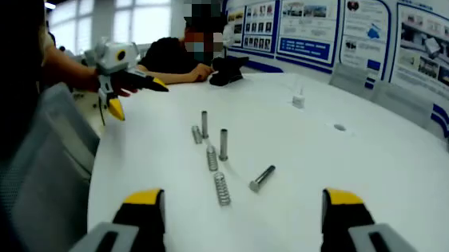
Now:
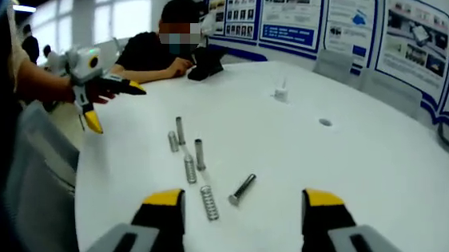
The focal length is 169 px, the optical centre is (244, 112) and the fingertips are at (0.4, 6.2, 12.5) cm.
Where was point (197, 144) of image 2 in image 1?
[223, 135]
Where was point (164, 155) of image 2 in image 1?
[186, 147]
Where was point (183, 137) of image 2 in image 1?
[206, 131]
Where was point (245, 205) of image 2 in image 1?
[264, 192]
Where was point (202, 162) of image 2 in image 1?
[225, 153]
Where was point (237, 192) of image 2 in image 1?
[259, 180]
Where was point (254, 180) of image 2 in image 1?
[273, 171]
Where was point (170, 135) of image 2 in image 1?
[194, 129]
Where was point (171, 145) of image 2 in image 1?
[194, 138]
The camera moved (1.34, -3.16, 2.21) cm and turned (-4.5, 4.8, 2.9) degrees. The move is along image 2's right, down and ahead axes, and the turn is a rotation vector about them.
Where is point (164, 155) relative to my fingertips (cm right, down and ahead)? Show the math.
In image 1: (186, 147)
Lens distortion: too large to triangulate
Depth by eye ≈ 27.5 cm
Right of the camera ≈ -14.5 cm
Down from the camera ≈ 7.9 cm
From the fingertips = (right, down, depth) - fingertips = (-14.5, 7.9, 27.5) - (0.4, 6.2, 12.5) = (-14.9, 1.7, 15.0) cm
Between the fingers? no
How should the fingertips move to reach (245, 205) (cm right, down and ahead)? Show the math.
In image 1: (264, 192)
Lens distortion: too large to triangulate
Depth by eye ≈ 20.7 cm
Right of the camera ≈ 0.2 cm
Down from the camera ≈ 12.8 cm
From the fingertips = (right, down, depth) - fingertips = (0.2, 12.8, 20.7) - (0.4, 6.2, 12.5) = (-0.2, 6.6, 8.2) cm
Between the fingers? no
